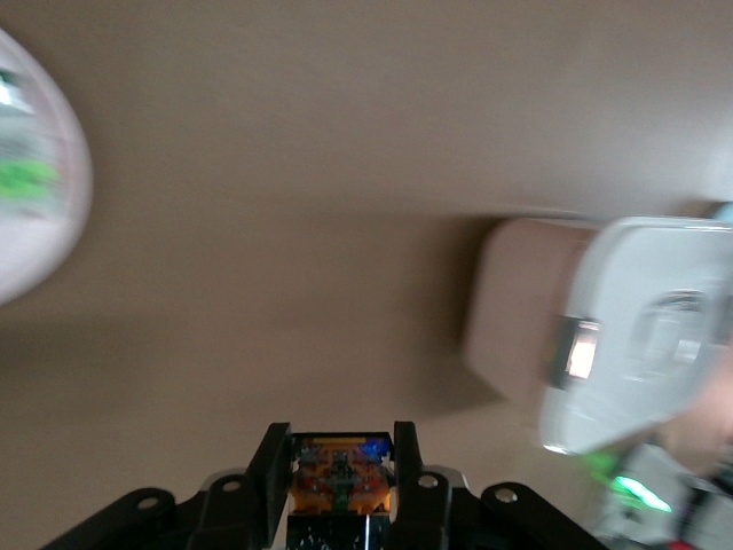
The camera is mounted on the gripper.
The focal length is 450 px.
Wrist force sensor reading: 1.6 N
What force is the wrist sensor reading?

1.6 N

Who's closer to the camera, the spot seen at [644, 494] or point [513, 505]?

point [513, 505]

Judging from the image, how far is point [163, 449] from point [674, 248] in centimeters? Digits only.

49.3

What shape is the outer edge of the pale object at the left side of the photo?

Round

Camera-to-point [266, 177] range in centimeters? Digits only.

34.8

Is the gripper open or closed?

Closed around an object

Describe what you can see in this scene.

A black gripper at the bottom holds a small, dark, boxy item with a colourful orange and blue picture on it, above a plain brownish surface. On the right is a container with a white lid and a grey latch, near a pale object with a glowing green light. Part of a pale, plate-like object with something green on it shows at the left edge, and the view is somewhat blurry.

